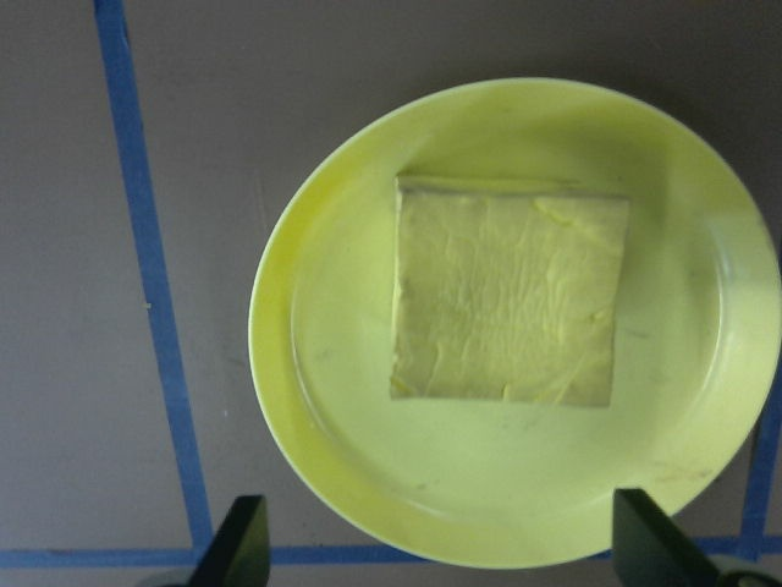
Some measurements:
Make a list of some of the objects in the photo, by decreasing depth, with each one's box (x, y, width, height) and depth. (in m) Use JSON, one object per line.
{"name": "yellow plate", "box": [249, 79, 532, 488], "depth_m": 0.231}
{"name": "square pale yellow block", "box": [391, 180, 238, 226], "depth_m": 0.194}

